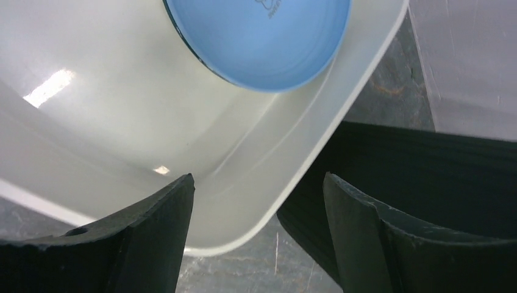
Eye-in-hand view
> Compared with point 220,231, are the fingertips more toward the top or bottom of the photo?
Top.
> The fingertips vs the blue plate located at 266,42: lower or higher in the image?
Lower.
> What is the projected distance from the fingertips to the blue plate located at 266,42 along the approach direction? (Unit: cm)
Approx. 17.5 centimetres.
